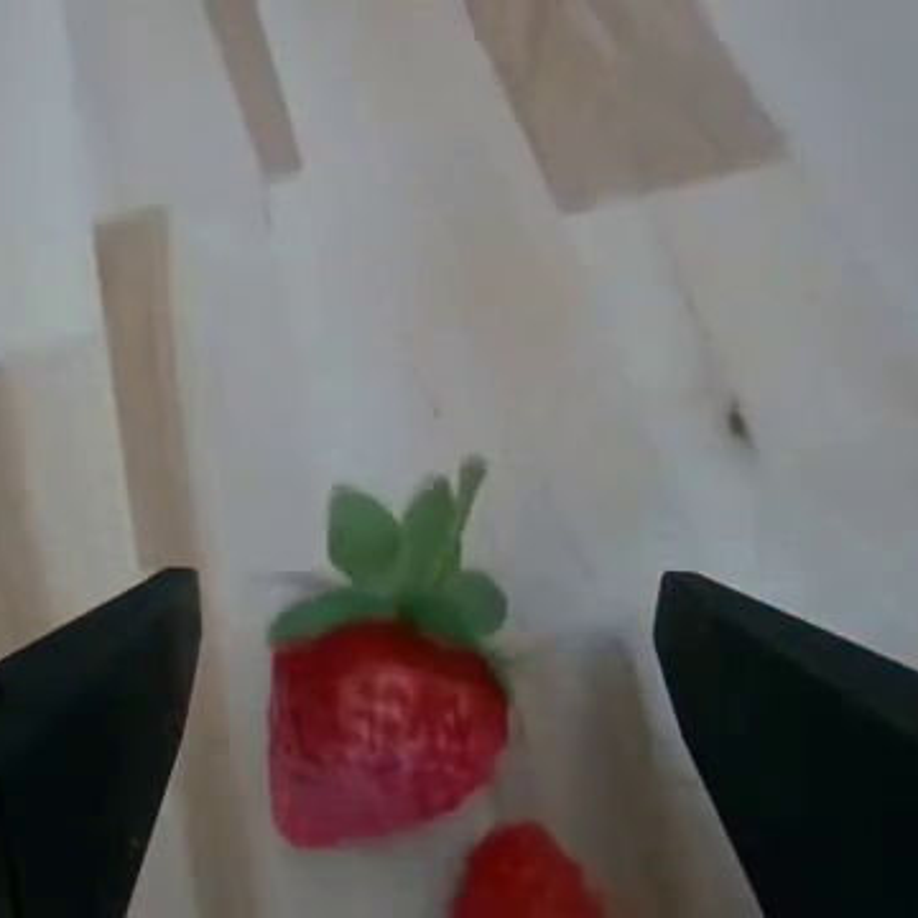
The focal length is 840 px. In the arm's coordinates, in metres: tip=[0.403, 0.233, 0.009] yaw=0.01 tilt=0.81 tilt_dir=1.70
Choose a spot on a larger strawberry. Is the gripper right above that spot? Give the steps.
Larger strawberry: at (391, 722)
Where the gripper would land: (438, 606)
Gap right in the picture ≈ -0.006 m
Gap up in the picture ≈ -0.015 m
Picture right, in the arm's axes = (cos(yaw), sin(yaw)) = (cos(0.01), sin(0.01)) = (1.000, 0.010)
Picture up, in the arm's axes = (-sin(yaw), cos(yaw)) = (-0.010, 1.000)
Move = gap right * picture right + gap up * picture up = -0.006 * (1.000, 0.010) + (-0.015) * (-0.010, 1.000) = (-0.006, -0.015) m
New position = tip + move = (0.403, 0.233) + (-0.006, -0.015) = (0.397, 0.218) m
Length of the move = sqrt((-0.006)^2 + (-0.015)^2) = 0.016 m
Lined up (within 0.02 m)? 0.016 < 0.02, so yes
